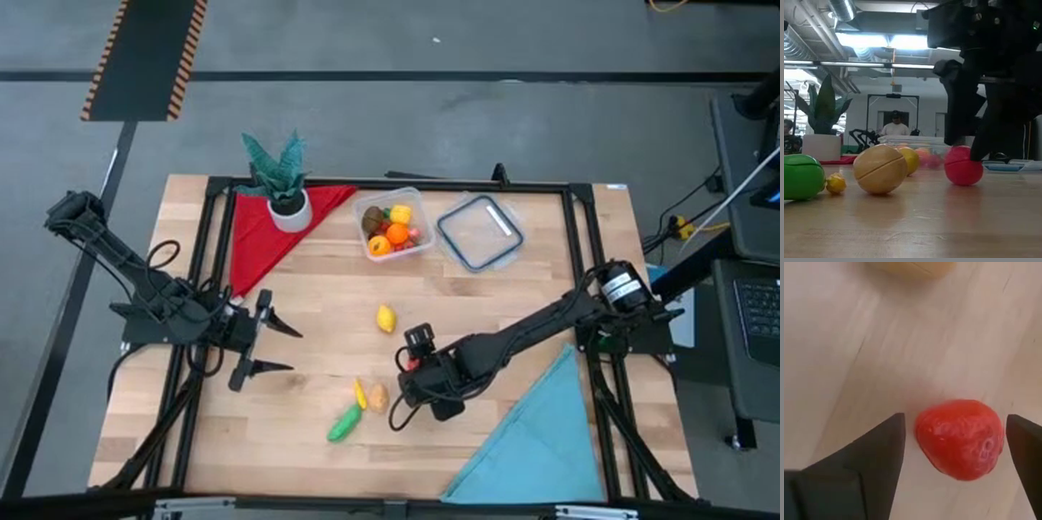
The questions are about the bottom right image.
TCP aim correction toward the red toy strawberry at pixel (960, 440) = 0.2 cm to the right / 0.5 cm down
